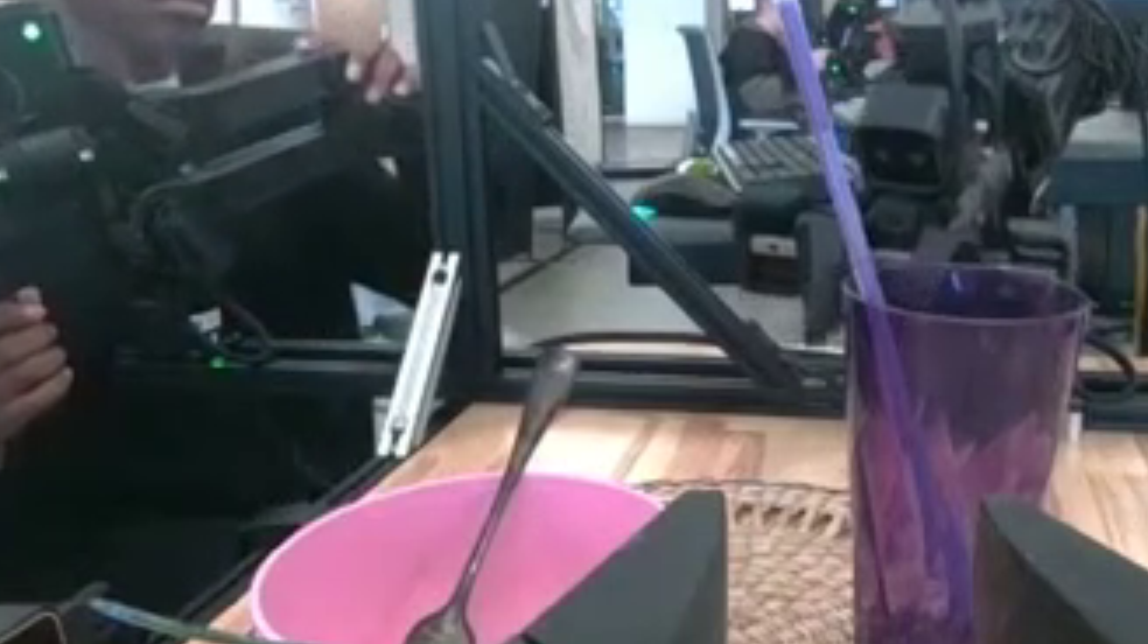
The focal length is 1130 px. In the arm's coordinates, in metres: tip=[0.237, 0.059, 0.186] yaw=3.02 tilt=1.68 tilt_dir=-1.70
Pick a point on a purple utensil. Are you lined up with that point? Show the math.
Purple utensil: at (827, 127)
Spot straight below the gripper: below the image
Error right in the image ≈ 0.017 m
Error up in the image ≈ 0.287 m
Image right, in the arm's axes = (cos(yaw), sin(yaw)) = (cos(3.02), sin(3.02)) = (-0.993, 0.121)
Image up, in the arm's axes = (-sin(yaw), cos(yaw)) = (-0.121, -0.993)
Move = error right × image right + error up × image up = 0.017 × (-0.993, 0.121) + 0.287 × (-0.121, -0.993) = (-0.052, -0.283) m
Goal = tip + move = (0.237, 0.059) + (-0.052, -0.283) = (0.185, -0.224) m
Distance to move = √((-0.052)² + (-0.283)²) = 0.288 m
Lined up (within 0.02 m)? 0.288 ≥ 0.02, so no
